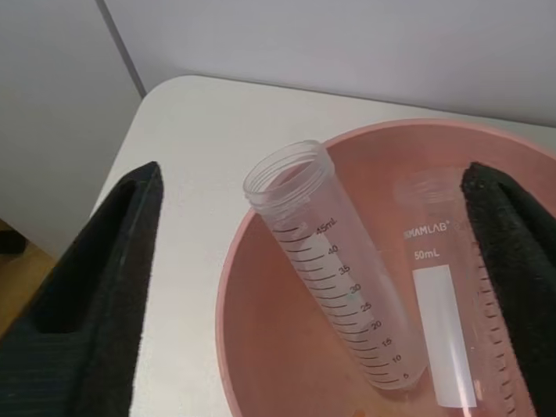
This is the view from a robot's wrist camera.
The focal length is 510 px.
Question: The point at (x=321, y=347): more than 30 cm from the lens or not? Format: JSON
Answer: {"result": false}

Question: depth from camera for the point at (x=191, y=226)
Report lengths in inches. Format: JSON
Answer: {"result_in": 10.6}

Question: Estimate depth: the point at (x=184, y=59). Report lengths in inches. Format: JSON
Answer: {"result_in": 11.8}

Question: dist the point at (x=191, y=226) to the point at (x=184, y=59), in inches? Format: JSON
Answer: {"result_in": 4.1}

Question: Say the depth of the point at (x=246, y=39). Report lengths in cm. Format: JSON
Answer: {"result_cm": 27.1}

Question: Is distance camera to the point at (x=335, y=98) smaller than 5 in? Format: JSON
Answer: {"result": false}

